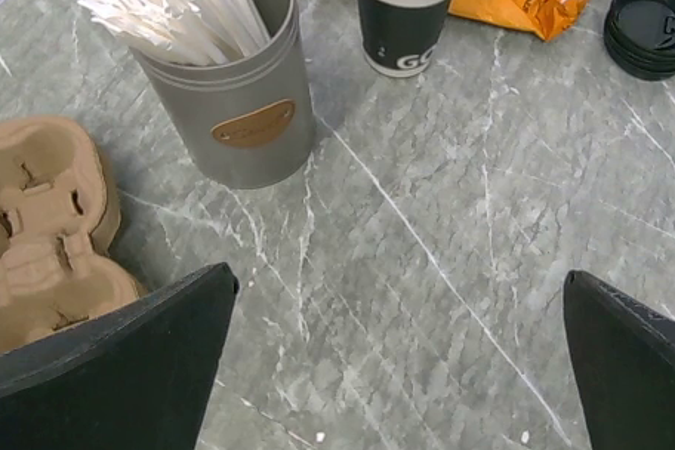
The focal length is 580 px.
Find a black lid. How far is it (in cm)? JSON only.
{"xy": [659, 24], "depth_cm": 52.6}
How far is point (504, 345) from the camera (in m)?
0.430
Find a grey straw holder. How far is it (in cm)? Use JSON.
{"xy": [240, 113], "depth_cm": 36.6}
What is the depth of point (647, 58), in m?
0.513
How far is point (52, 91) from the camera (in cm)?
48.2
